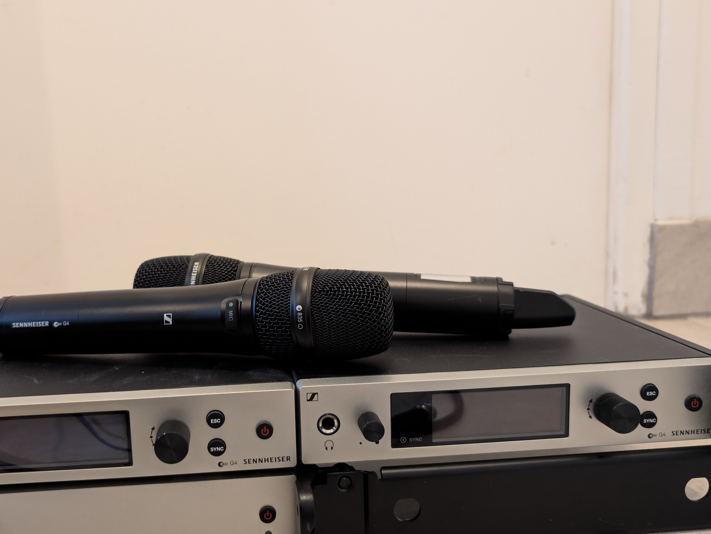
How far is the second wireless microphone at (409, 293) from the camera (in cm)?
40.8
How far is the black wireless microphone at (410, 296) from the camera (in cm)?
40.8
